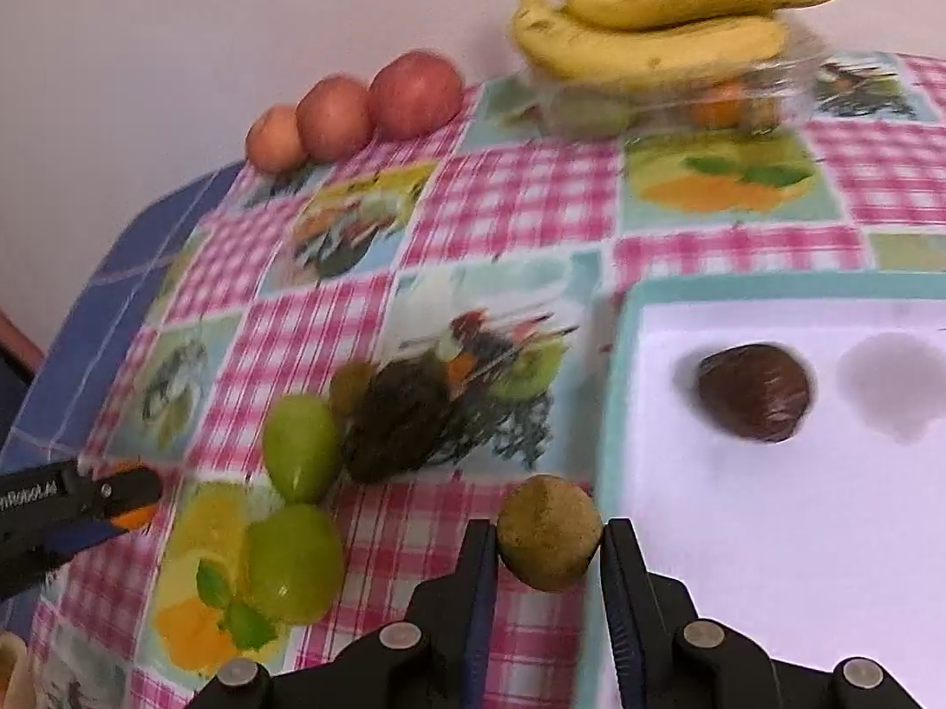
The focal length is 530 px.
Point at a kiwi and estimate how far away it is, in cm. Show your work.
Location: (550, 531)
Opposite edges: (522, 582), (570, 482)
Apparent size = sqrt((570 - 522)^2 + (582 - 482)^2) = 111 px
Real size ≈ 2.4 cm
Depth = focal length * real size / apparent size = 530 * 2.4 / 111 = 11.5 cm
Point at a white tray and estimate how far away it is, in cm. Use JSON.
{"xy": [892, 306], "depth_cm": 17.4}
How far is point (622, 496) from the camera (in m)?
0.169
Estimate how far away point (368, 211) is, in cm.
32.1
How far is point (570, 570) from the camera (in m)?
0.107
